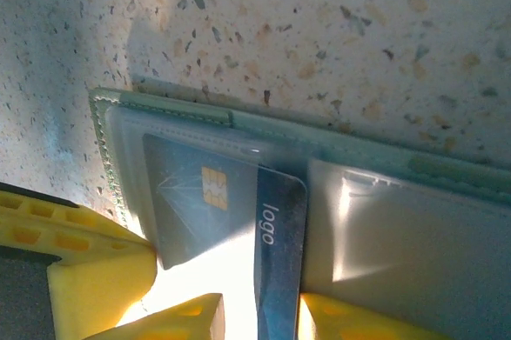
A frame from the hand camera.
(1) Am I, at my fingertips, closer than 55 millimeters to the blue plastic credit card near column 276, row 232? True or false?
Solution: true
